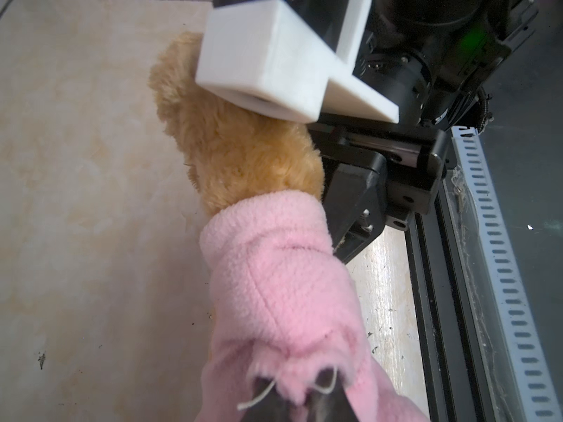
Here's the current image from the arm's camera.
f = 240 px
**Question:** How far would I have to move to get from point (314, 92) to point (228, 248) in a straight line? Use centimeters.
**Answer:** 5.5

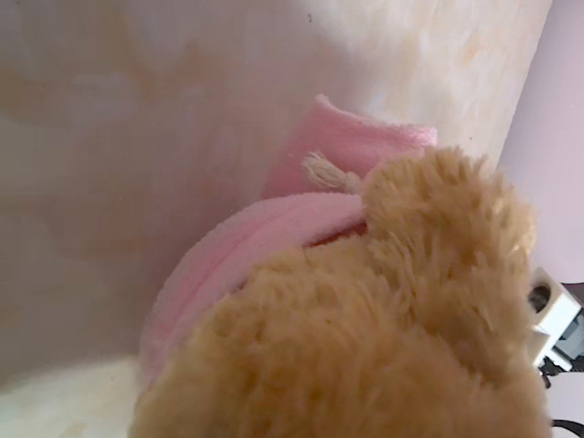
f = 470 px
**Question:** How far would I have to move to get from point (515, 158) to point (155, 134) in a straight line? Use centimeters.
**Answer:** 68.9

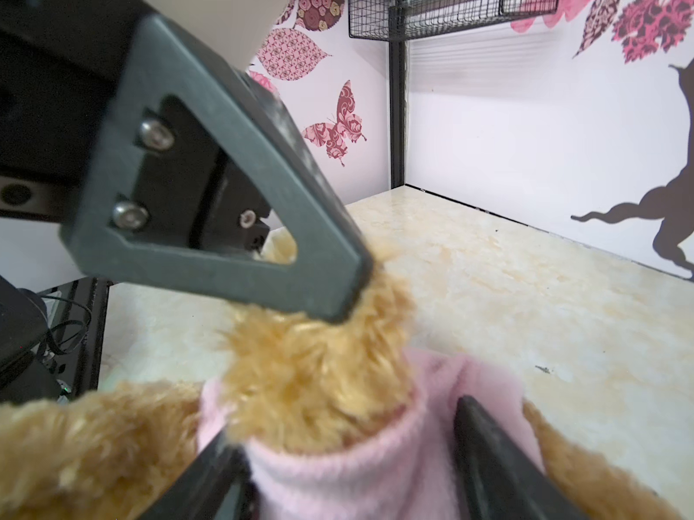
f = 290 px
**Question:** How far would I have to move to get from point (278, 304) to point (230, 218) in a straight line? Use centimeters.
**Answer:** 5.0

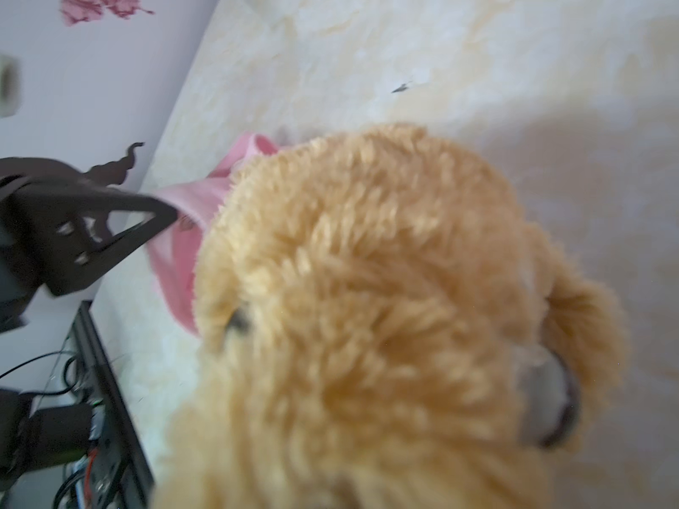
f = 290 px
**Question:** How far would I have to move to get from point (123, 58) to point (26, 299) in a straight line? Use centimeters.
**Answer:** 57.5

